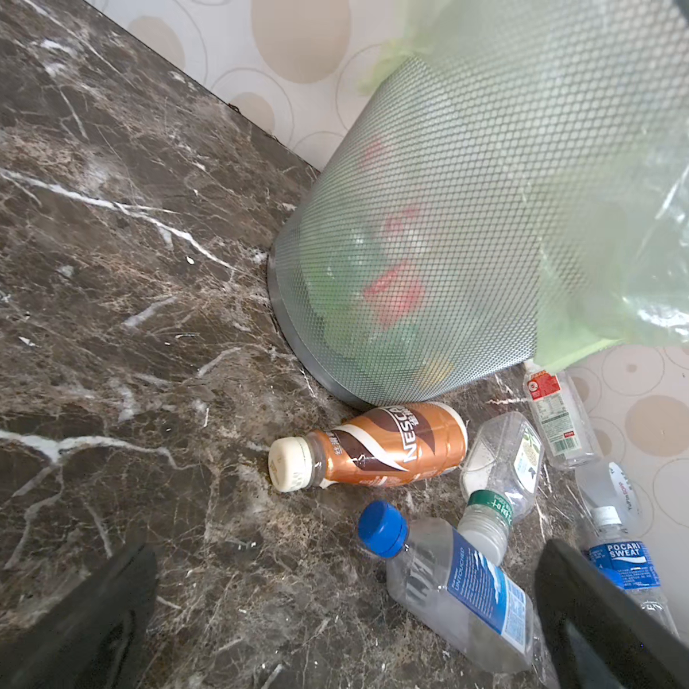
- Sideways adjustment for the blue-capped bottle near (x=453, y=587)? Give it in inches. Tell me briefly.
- Laterally, the blue-capped bottle near (x=453, y=587) lies away from the gripper tips by 2.9 inches right.
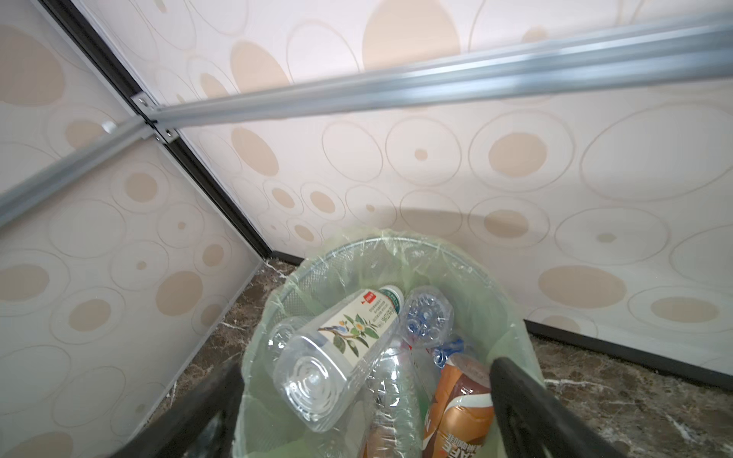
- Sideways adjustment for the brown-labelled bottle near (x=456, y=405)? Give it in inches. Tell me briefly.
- Laterally, the brown-labelled bottle near (x=456, y=405) lies away from the gripper tips by 3.6 inches right.
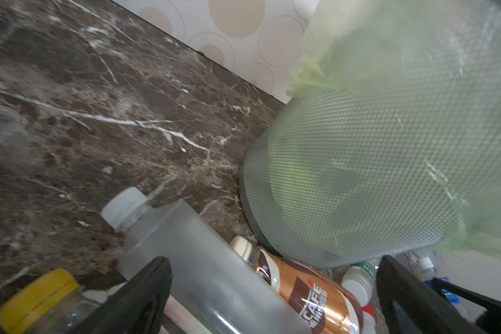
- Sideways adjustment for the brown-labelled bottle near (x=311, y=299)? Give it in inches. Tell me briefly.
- Laterally, the brown-labelled bottle near (x=311, y=299) lies away from the gripper tips by 1.7 inches right.
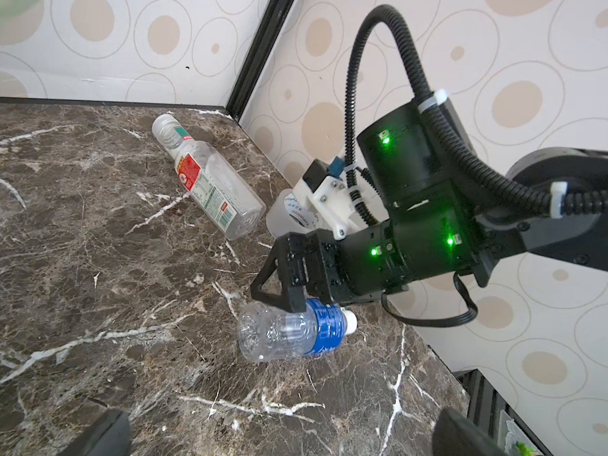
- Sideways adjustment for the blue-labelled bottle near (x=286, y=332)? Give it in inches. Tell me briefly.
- Laterally, the blue-labelled bottle near (x=286, y=332) lies away from the gripper tips by 0.4 inches right.
